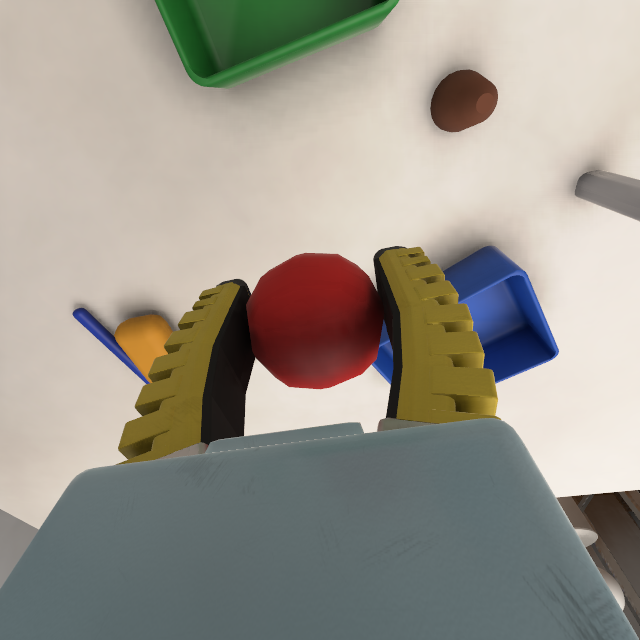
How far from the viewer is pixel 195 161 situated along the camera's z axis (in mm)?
243

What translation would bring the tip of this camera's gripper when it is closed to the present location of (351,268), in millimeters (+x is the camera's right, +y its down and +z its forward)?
(14, -9, -25)

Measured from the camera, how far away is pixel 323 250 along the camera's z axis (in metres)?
0.287

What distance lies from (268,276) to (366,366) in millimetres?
52

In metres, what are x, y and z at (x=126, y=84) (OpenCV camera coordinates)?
(-0.135, -0.165, 0.214)

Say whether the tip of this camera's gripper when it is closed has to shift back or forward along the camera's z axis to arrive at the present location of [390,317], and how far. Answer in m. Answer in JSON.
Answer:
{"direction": "back", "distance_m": 0.037}

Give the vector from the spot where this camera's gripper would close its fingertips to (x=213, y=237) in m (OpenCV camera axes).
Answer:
(-0.095, -0.065, 0.140)

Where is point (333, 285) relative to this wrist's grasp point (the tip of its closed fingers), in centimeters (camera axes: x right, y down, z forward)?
(0.7, -0.1, -3.5)

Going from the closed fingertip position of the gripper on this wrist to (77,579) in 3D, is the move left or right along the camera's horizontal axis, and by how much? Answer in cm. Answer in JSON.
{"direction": "left", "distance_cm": 3.1}

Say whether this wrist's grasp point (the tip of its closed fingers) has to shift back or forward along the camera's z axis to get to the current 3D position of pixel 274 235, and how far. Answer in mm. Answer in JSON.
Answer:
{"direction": "forward", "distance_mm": 138}

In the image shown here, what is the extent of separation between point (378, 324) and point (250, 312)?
0.159 feet

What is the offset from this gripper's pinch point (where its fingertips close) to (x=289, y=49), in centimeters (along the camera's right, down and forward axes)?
(-1.4, -13.3, 2.2)

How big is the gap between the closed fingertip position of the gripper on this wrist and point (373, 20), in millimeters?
155

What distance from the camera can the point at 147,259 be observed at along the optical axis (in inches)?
11.51

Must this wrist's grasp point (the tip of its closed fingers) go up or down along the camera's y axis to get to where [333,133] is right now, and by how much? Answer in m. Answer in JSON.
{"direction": "up", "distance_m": 0.130}

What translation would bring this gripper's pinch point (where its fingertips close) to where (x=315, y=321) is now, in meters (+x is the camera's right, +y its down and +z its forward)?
(0.001, 0.011, -0.037)

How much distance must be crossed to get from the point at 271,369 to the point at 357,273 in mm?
49

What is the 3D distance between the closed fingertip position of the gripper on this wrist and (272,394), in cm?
29.4

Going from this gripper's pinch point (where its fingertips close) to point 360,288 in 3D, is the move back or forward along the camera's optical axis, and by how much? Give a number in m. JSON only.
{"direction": "back", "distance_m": 0.030}

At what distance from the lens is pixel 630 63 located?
20.8 centimetres
